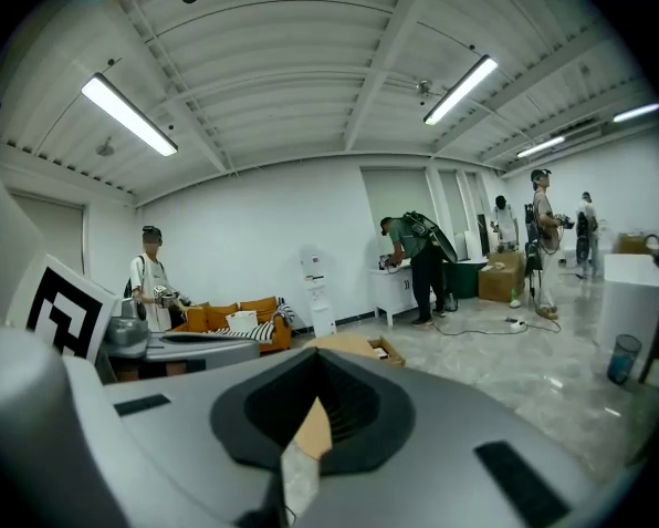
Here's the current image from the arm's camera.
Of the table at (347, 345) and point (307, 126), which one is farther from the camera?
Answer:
Probably point (307, 126).
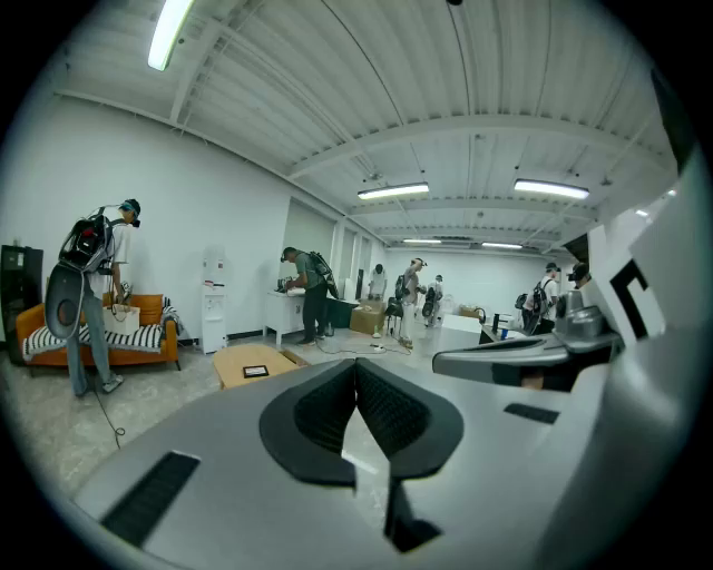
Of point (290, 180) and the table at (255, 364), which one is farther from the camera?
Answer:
Probably point (290, 180).
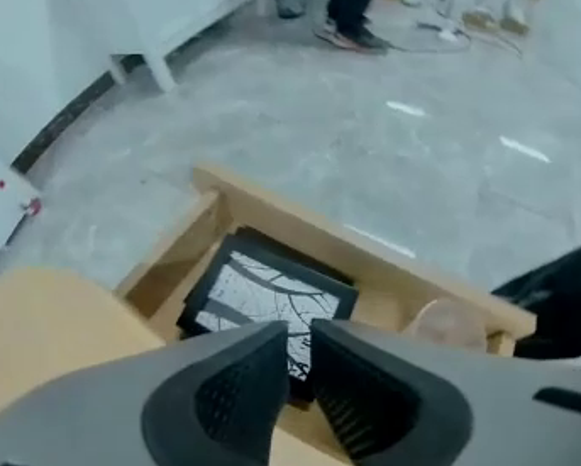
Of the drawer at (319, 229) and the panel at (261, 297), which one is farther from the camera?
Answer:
Probably the panel.
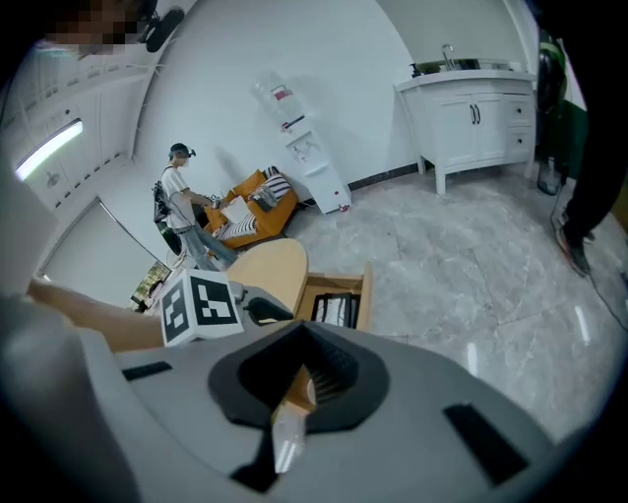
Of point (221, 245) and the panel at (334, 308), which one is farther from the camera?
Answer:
Probably point (221, 245).
